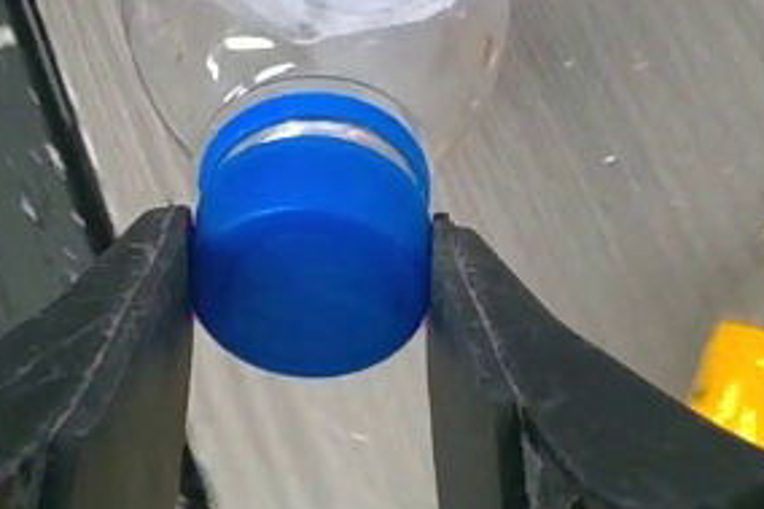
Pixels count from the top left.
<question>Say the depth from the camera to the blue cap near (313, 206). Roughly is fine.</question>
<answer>13 cm</answer>
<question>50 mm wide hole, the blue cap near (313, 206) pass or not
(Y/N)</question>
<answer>Y</answer>
